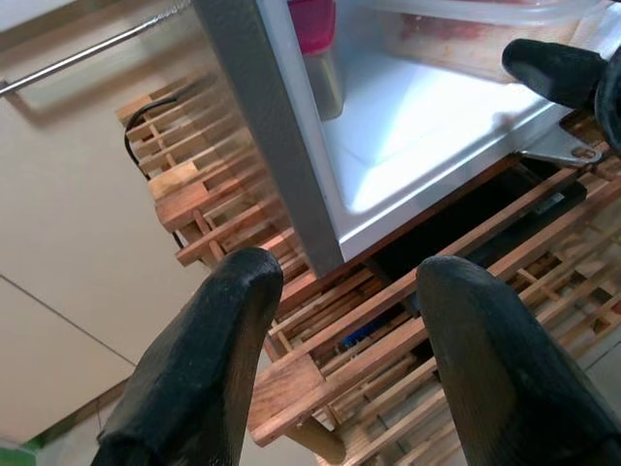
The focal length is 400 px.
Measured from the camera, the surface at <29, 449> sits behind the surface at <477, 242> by 601 mm.
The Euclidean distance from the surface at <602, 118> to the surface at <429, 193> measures 106 mm.
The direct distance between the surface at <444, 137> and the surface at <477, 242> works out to 80 mm.
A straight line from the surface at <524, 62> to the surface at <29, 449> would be 1159 mm long.
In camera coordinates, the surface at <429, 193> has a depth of 277 mm.
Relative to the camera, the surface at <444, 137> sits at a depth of 290 mm.
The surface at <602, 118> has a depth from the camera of 197 mm.
